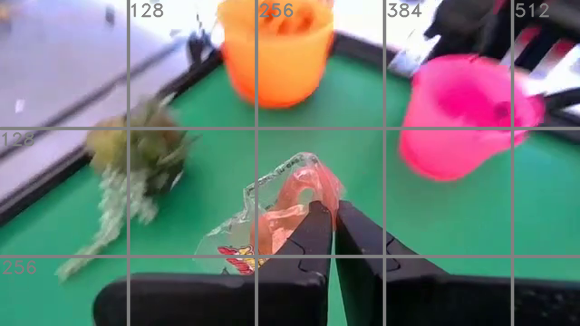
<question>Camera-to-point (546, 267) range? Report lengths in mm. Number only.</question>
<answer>348</answer>
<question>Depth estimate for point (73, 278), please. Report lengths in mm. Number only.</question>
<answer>307</answer>
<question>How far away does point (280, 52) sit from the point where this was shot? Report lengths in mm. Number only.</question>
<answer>375</answer>
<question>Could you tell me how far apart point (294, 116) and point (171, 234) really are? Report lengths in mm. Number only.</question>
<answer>252</answer>
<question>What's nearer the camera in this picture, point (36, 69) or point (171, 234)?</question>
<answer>point (171, 234)</answer>
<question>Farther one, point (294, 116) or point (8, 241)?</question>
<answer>point (294, 116)</answer>
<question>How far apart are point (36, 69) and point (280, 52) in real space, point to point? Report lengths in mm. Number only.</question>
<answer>2239</answer>
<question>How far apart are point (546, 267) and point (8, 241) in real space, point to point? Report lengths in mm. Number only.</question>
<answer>624</answer>
